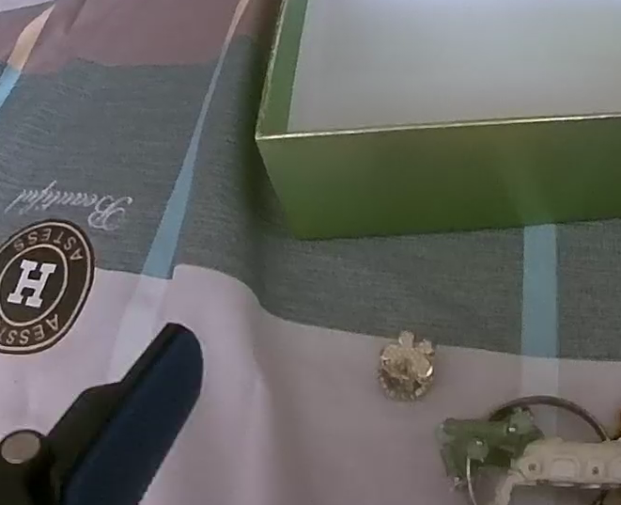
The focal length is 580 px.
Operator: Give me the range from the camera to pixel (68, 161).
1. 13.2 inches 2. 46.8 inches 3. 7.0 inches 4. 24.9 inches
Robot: 1
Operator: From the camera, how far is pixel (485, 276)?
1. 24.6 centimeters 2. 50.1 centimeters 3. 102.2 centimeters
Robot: 1
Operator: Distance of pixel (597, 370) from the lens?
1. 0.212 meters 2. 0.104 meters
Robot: 1
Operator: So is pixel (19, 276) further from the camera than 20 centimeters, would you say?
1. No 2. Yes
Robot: 2
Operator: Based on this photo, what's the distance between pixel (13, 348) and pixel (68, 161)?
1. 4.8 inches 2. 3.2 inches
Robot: 1
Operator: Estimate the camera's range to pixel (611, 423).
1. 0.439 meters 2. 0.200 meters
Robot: 2
